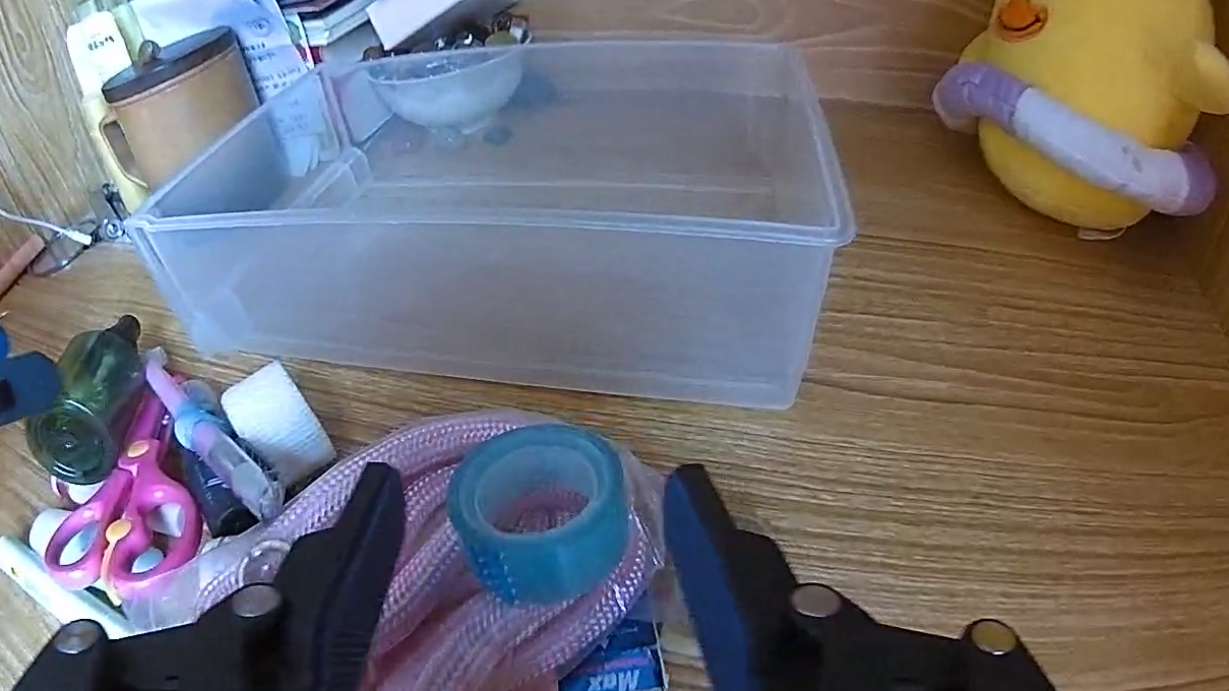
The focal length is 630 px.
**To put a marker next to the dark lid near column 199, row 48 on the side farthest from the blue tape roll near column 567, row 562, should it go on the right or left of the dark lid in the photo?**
left

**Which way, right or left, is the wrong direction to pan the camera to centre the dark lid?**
right

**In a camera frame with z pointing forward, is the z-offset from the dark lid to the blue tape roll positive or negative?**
negative

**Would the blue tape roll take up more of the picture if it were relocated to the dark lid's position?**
no

